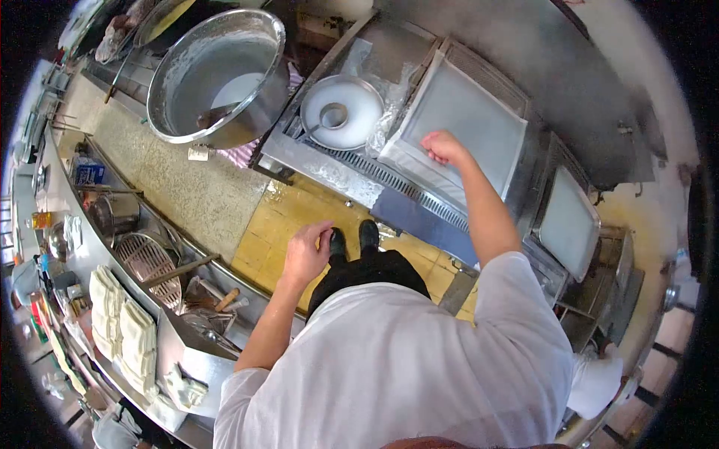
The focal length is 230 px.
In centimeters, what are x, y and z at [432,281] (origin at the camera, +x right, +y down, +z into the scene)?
(52.1, 39.5, 146.3)

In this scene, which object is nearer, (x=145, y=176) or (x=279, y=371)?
(x=279, y=371)

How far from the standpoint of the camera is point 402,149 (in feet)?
1.88

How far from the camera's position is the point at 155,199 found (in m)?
1.33

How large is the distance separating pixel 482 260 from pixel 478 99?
1.749 ft

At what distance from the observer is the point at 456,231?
69.1 cm

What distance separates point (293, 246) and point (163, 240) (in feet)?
3.69

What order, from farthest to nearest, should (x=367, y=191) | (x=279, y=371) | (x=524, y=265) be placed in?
1. (x=367, y=191)
2. (x=524, y=265)
3. (x=279, y=371)

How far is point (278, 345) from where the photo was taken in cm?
36.9

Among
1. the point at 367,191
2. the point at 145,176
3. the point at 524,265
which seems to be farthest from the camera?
the point at 145,176

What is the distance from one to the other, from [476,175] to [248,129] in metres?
0.55

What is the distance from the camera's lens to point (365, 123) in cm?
61.7

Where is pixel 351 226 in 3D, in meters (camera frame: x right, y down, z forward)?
(-0.018, 0.018, 1.422)

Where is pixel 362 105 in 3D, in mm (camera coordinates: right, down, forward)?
(22, -350, 622)

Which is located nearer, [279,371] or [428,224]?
[279,371]

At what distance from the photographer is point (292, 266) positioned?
430 millimetres

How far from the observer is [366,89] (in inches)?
24.16

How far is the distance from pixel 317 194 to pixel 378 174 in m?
0.75

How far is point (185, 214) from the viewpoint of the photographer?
1355 mm

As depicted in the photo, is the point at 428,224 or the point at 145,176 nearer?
the point at 428,224

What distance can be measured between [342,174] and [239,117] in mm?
318

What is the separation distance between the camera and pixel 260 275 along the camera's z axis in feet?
4.64

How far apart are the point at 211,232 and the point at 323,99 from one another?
126.5 cm
